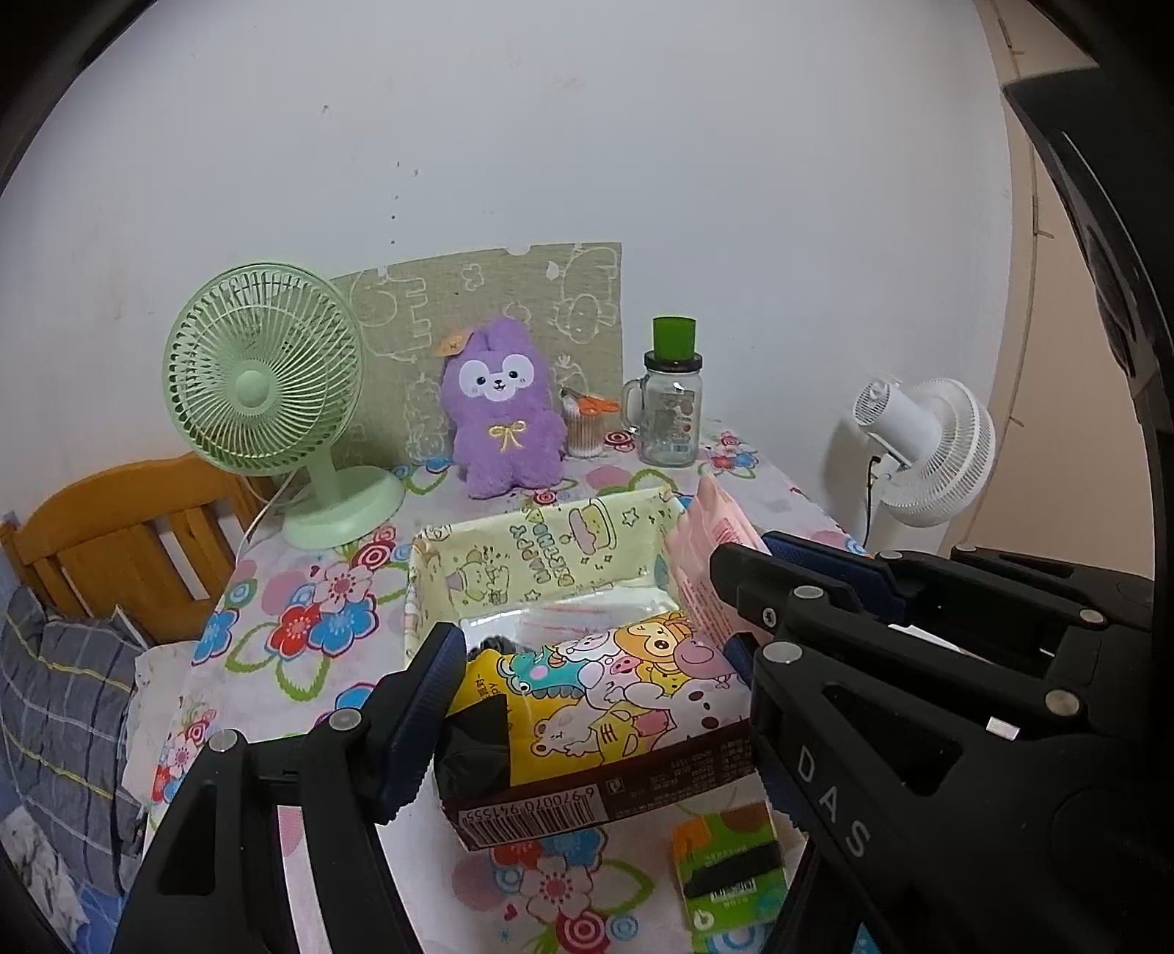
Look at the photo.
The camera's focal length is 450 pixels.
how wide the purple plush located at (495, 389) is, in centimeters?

12.3 cm

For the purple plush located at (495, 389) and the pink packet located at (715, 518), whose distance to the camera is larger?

the purple plush

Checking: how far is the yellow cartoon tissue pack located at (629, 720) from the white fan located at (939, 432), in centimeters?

82.5 cm

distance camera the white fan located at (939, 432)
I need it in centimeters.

61.6 cm

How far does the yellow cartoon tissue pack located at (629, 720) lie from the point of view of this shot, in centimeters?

8.9 cm

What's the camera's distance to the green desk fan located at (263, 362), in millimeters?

304 mm

